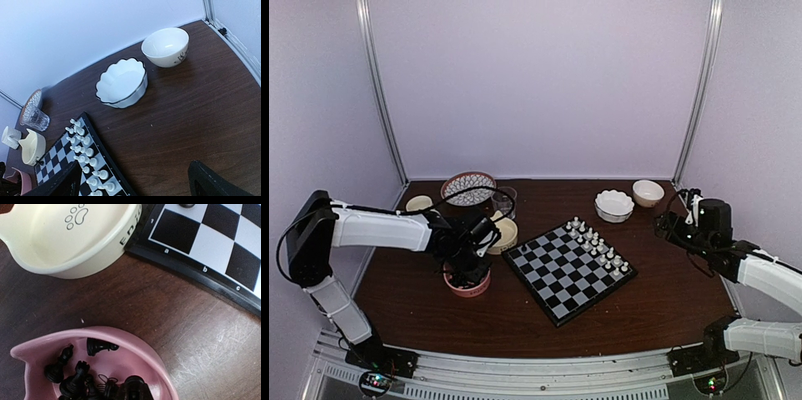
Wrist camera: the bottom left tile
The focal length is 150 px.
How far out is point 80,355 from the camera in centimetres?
12.2

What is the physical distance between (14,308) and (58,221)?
11.1 cm

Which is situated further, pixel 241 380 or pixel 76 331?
pixel 241 380

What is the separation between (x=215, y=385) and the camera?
0.379 feet

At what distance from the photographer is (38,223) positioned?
0.425ft

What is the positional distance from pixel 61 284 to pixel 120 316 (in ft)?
0.211

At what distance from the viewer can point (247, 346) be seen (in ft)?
0.368

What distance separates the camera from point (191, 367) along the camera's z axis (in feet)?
0.392

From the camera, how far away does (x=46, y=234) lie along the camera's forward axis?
128 millimetres

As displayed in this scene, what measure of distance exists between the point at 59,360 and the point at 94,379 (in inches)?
1.39

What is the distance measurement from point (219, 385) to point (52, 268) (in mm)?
177

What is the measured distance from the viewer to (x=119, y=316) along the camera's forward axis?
128 millimetres

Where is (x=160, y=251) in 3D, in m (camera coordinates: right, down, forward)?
(0.022, -0.037, 0.107)

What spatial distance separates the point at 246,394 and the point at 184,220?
0.183m

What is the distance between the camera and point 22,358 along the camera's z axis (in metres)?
0.083

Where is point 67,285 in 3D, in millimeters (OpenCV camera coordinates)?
(-59, -16, 135)

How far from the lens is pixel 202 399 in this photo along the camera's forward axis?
0.117 m

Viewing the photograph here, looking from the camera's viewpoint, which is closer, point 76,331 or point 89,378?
point 76,331

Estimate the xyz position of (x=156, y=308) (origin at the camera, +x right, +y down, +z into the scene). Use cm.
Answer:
(2.2, 0.5, 12.4)

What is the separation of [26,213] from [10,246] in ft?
0.154
